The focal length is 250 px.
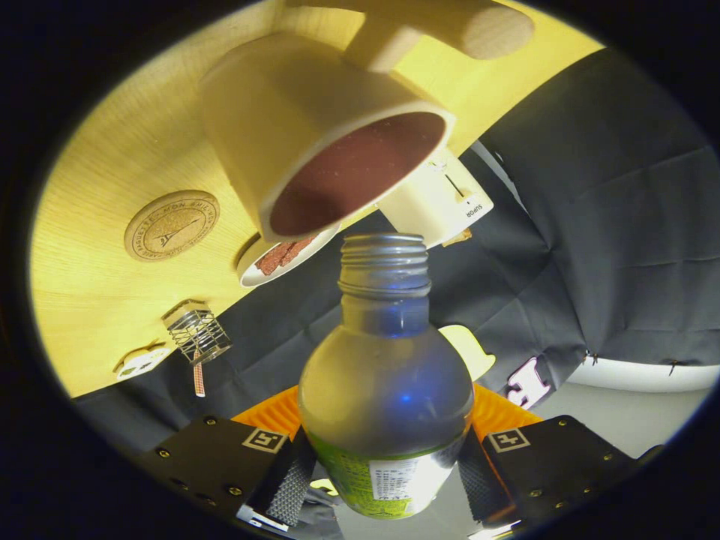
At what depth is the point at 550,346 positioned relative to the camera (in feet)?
2.77

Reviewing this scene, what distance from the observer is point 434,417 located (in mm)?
62

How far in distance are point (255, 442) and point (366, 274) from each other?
79 mm

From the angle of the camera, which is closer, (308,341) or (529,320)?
(308,341)

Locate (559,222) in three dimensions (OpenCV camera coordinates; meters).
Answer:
(0.777, -0.232, 0.723)

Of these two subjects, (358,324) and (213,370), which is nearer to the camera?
(358,324)

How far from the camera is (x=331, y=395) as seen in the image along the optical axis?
0.07 m

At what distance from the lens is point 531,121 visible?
0.52 m

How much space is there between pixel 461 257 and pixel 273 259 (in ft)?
1.99

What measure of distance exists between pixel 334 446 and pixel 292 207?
11.4 centimetres

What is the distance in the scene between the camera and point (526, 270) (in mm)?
822

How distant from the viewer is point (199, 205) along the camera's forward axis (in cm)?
17.1

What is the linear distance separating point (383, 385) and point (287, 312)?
2.148 ft

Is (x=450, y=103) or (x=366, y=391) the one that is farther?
(x=450, y=103)

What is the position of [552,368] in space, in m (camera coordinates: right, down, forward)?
(0.946, 0.564, 0.850)

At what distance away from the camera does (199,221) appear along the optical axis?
0.19 meters

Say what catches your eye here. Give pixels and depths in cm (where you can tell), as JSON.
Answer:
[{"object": "cup", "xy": [322, 127]}, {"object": "round cork coaster", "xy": [171, 225]}, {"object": "wooden table", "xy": [119, 150]}, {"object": "cream appliance", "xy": [439, 202], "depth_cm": 36.4}, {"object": "bottle", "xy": [387, 389], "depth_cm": 6.4}]

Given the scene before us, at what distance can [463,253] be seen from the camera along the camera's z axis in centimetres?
77.5
